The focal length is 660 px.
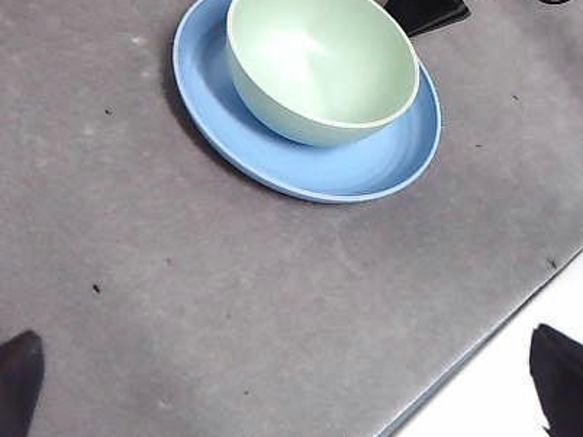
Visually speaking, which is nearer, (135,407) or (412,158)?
(135,407)

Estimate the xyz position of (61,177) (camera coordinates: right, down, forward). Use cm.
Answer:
(-13.4, -2.4, 38.5)

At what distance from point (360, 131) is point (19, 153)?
0.21 meters

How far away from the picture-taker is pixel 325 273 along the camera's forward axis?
1.359ft

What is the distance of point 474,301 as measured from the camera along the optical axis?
0.44 meters

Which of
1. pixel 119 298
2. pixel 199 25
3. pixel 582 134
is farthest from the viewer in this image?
pixel 582 134

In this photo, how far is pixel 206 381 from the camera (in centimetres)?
35.5

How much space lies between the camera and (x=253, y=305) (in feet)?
1.27

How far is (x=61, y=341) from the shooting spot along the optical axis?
0.34 metres

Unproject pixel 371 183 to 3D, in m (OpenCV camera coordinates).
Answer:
(0.055, -0.024, 0.451)

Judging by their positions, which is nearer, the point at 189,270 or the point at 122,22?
the point at 189,270

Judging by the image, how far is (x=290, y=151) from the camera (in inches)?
17.62

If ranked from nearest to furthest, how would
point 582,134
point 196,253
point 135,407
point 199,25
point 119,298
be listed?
point 135,407
point 119,298
point 196,253
point 199,25
point 582,134

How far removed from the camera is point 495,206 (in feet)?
1.62

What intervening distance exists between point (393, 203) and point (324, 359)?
0.434 feet

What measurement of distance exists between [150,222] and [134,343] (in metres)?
0.07

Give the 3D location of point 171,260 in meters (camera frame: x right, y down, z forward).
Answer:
(-0.069, 0.024, 0.382)

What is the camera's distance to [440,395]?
40.0 centimetres

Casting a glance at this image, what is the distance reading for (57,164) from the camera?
388 mm

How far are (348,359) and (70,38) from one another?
27.8cm

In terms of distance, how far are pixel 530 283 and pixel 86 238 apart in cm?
30.1

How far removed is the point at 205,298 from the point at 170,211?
2.32 inches

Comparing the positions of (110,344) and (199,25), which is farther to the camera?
(199,25)
